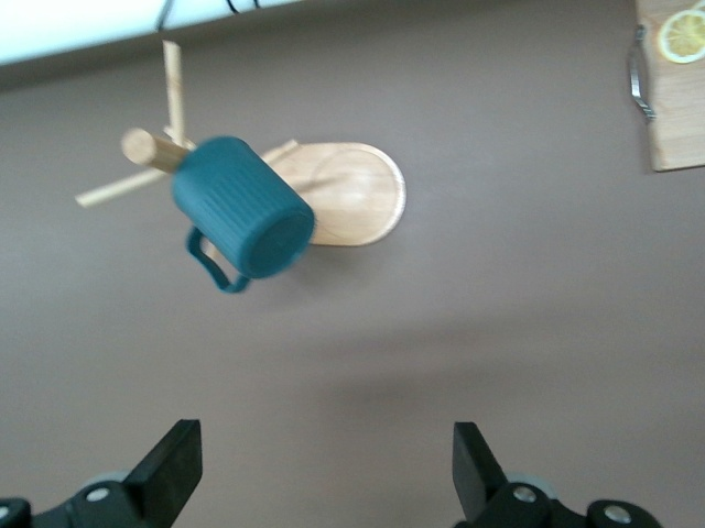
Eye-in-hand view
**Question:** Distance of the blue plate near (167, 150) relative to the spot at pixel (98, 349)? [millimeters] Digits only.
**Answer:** Not in this picture.

